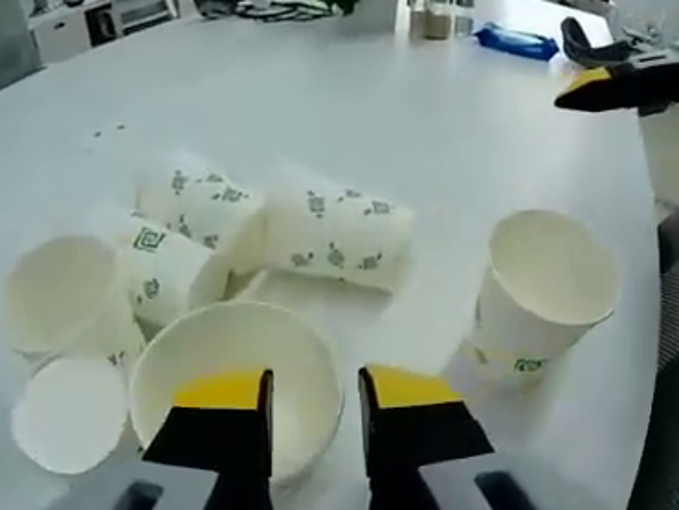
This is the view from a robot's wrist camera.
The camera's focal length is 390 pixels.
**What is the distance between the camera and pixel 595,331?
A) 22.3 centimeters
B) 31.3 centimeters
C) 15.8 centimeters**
A

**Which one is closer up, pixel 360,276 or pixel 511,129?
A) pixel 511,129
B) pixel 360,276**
B

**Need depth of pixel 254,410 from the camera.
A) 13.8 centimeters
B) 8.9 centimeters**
B

